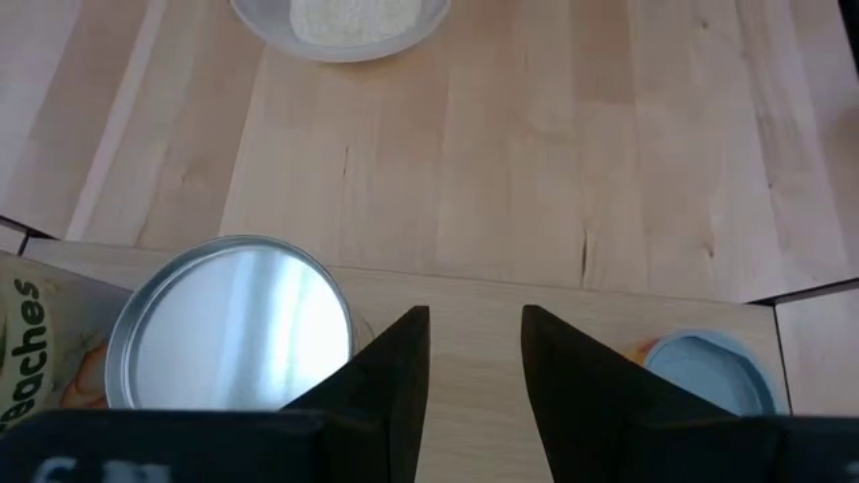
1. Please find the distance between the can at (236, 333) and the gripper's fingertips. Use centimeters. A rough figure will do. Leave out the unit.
7
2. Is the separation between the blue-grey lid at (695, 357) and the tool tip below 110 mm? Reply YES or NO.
NO
